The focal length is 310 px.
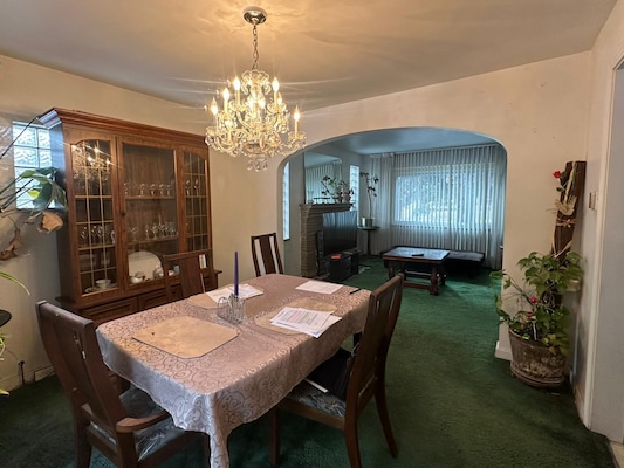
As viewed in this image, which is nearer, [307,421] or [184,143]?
[307,421]

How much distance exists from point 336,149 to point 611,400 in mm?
5104

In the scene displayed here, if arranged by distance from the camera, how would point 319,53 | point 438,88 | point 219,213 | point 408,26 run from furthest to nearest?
point 219,213 > point 438,88 > point 319,53 > point 408,26

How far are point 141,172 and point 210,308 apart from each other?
163cm

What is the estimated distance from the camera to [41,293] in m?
2.39

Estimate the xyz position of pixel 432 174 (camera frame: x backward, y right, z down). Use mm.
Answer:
(-6557, 2546, -1265)

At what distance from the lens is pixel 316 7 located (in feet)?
5.36

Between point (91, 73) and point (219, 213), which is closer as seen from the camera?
point (91, 73)

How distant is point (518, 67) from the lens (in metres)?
2.44

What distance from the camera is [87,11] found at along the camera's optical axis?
5.28ft

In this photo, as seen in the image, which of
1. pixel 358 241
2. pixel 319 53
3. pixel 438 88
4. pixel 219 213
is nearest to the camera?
pixel 319 53

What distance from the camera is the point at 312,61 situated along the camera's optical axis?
2.31 m

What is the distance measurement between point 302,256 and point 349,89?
110 inches

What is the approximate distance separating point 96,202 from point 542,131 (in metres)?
3.54

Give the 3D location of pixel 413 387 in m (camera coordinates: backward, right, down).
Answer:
(-2.35, 0.75, 1.13)

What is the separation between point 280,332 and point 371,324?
0.48 meters

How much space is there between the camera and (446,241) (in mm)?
6521

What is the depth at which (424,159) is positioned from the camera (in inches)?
259

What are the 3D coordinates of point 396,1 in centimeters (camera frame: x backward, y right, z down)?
(-159, 44, -123)

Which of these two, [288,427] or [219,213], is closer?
[288,427]

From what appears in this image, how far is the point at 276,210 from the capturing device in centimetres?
410

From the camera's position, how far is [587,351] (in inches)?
78.0

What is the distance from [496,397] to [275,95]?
2509mm
